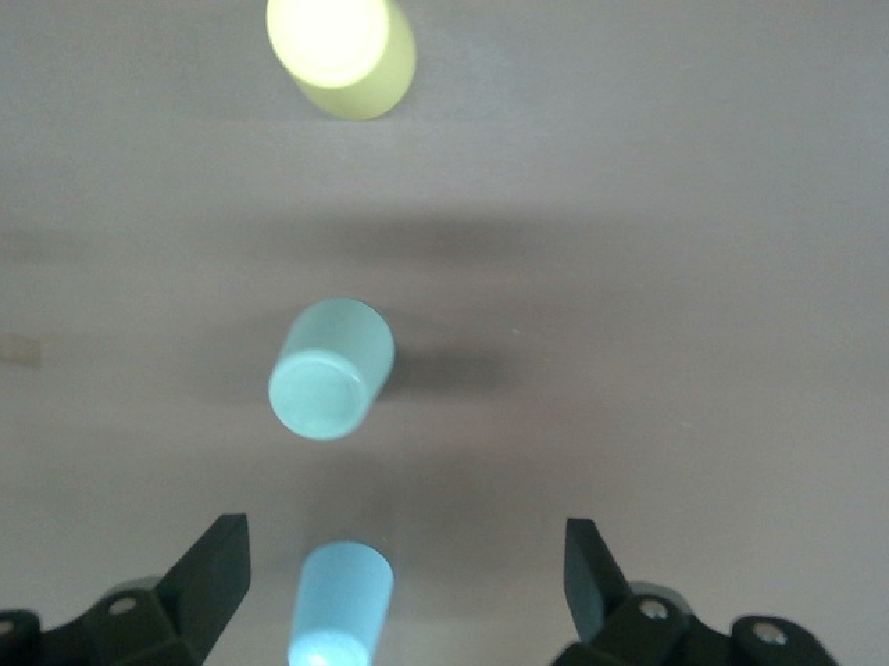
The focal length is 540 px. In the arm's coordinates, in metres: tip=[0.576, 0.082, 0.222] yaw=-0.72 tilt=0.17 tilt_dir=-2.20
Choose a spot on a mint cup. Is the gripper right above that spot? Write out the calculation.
Mint cup: pixel (331, 371)
Where the gripper would land: (424, 330)
Gap right in the image ≈ -0.050 m
Gap up in the image ≈ 0.001 m
Image right, in the arm's axes = (cos(yaw), sin(yaw)) = (cos(-0.72), sin(-0.72)) = (0.752, -0.659)
Image up, in the arm's axes = (-sin(yaw), cos(yaw)) = (0.659, 0.752)
Move = gap right × image right + gap up × image up = -0.050 × (0.752, -0.659) + 0.001 × (0.659, 0.752) = (-0.037, 0.034) m
New position = tip + move = (0.576, 0.082) + (-0.037, 0.034) = (0.539, 0.116) m
Distance to move = √((-0.037)² + 0.034²) = 0.050 m
Lined up (within 0.02 m)? 0.050 ≥ 0.02, so no
